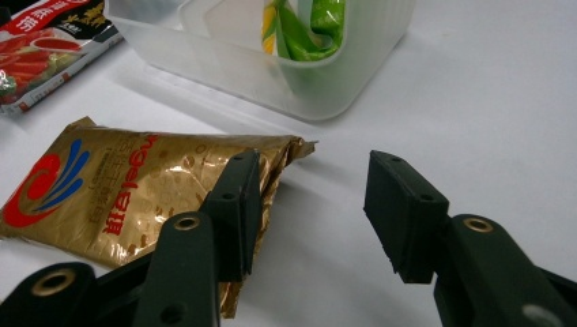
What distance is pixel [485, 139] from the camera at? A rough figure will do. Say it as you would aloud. Sixteen centimetres.
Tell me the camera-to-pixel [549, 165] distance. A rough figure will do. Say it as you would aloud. Fifteen centimetres.
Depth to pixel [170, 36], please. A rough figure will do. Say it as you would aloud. Twenty centimetres.
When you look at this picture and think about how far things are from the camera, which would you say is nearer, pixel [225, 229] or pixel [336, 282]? Pixel [225, 229].
